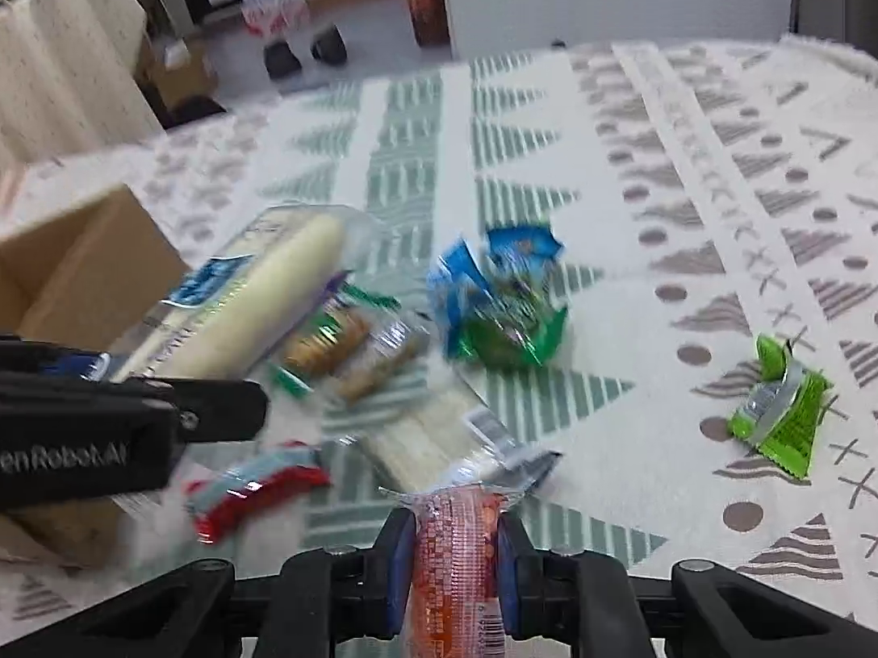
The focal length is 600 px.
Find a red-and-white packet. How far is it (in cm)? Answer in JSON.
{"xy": [254, 489], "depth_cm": 26.6}
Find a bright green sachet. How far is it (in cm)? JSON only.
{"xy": [783, 413], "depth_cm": 23.3}
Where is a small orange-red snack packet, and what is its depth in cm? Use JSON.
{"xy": [452, 574], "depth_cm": 12.2}
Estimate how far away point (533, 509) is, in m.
0.249
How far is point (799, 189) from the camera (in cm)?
35.1
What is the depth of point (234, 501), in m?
0.266
